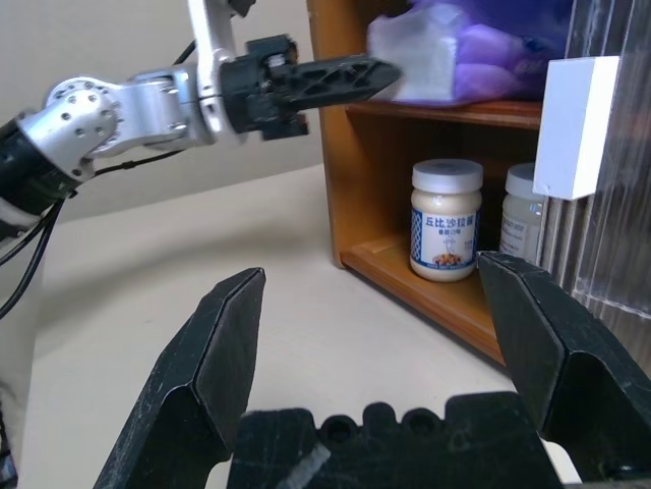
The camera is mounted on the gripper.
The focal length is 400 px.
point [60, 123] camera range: 25.7 cm
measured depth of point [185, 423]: 6.7 cm
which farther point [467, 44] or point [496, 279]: point [467, 44]
